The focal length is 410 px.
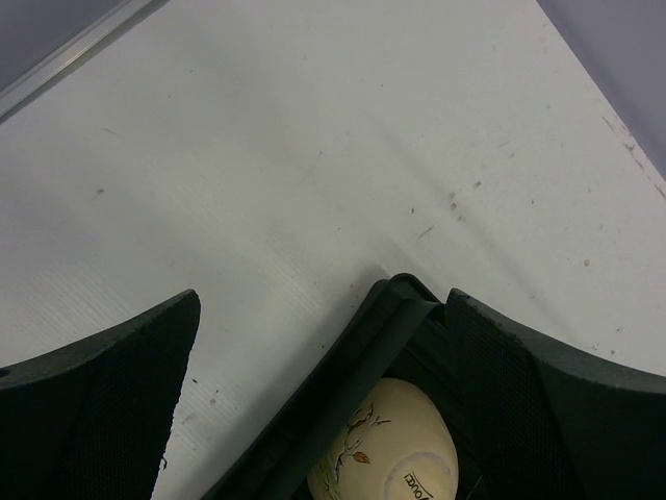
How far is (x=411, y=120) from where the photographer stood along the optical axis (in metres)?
0.39

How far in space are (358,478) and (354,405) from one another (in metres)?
0.04

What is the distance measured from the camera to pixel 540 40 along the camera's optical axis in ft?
1.44

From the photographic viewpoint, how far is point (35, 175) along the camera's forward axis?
303mm

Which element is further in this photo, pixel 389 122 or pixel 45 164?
pixel 389 122

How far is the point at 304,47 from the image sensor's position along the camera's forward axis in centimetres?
36.5

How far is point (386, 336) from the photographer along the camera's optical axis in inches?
11.60

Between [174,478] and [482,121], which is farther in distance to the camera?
[482,121]

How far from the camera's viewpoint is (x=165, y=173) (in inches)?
12.96

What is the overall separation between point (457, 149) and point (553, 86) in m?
0.15

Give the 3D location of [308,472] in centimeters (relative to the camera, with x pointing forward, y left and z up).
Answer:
(26.2, 2.0, -14.2)

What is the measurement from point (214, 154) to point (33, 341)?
0.647 ft

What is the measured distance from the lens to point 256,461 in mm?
316

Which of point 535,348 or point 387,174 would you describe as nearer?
point 535,348

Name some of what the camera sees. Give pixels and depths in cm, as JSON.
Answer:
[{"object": "tan bowl", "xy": [390, 449], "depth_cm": 25.3}]

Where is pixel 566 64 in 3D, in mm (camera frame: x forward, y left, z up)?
(449, -254, 212)

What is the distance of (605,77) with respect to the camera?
1.508ft

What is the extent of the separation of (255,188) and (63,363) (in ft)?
0.91
